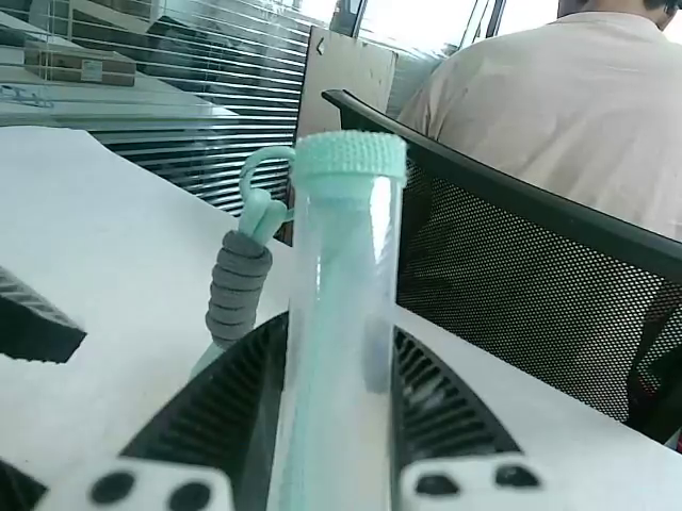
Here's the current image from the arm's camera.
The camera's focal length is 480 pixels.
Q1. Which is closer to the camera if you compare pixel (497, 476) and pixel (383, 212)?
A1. pixel (497, 476)

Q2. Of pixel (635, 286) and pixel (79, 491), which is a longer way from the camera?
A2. pixel (635, 286)

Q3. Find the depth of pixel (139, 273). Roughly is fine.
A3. 411 mm

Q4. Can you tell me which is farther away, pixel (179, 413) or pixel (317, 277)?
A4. pixel (317, 277)

